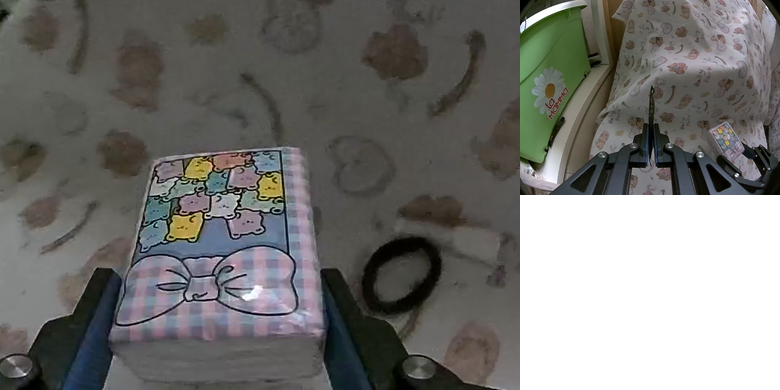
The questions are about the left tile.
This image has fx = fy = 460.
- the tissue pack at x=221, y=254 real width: 5 cm
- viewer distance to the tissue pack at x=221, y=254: 11 cm
